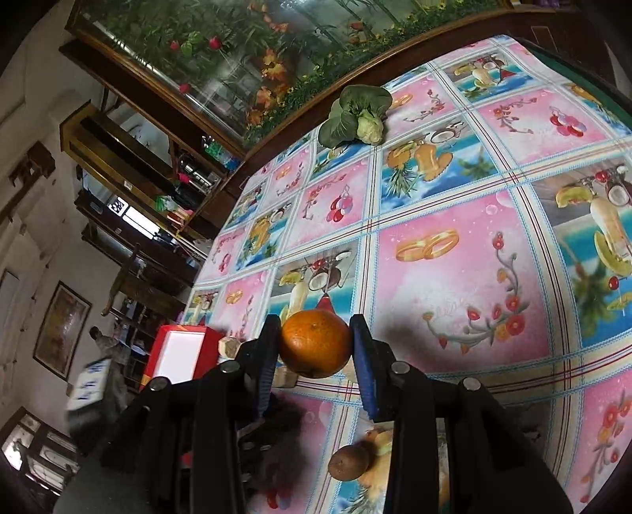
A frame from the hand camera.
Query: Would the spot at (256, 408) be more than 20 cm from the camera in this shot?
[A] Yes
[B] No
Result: B
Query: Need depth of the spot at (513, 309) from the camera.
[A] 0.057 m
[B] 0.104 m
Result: B
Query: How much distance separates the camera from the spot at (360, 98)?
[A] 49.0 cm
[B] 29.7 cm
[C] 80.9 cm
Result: B
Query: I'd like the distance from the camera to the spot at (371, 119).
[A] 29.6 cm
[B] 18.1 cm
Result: A
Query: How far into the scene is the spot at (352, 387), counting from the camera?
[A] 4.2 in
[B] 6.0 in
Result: B
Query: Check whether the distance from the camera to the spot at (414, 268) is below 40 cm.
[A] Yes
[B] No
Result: A
